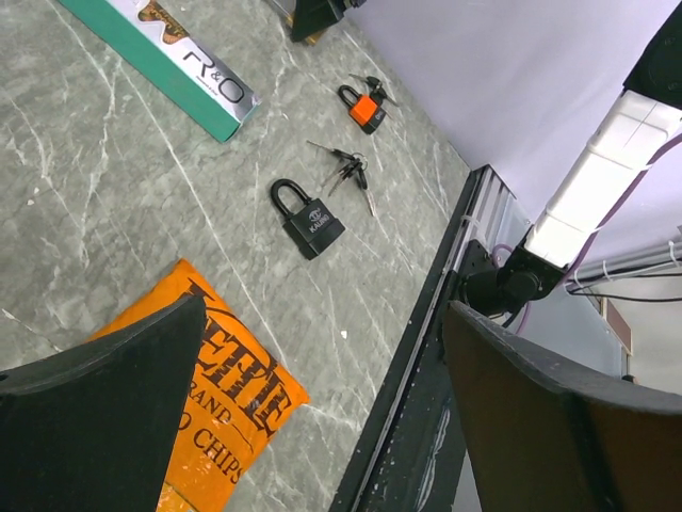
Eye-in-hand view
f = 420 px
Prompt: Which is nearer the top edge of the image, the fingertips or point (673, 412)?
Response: the fingertips

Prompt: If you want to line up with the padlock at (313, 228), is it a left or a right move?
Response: left

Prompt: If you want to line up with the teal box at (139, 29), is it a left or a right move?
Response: left

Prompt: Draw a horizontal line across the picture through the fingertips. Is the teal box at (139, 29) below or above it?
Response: above

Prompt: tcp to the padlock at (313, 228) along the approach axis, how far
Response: approximately 0.22 m

